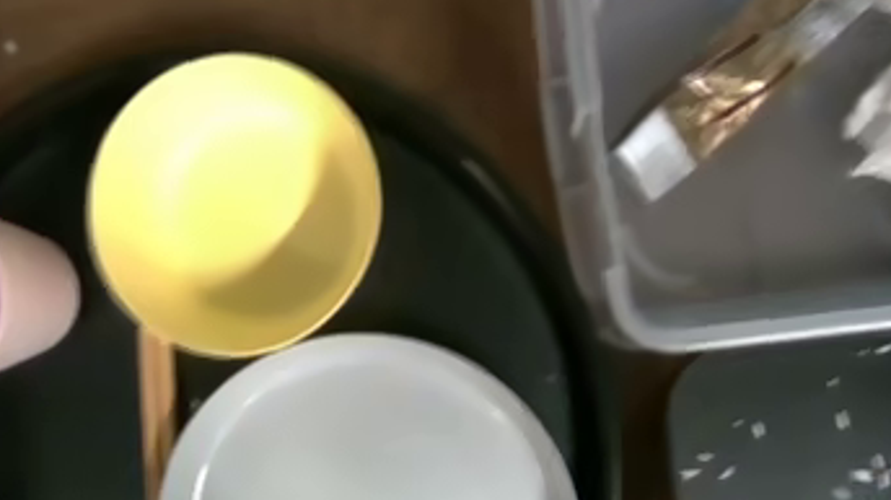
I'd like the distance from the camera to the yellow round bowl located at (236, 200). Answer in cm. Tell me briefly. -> The yellow round bowl located at (236, 200) sits about 37.4 centimeters away.
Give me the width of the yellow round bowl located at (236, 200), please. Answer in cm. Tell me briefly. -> Maybe 12.0 centimeters.
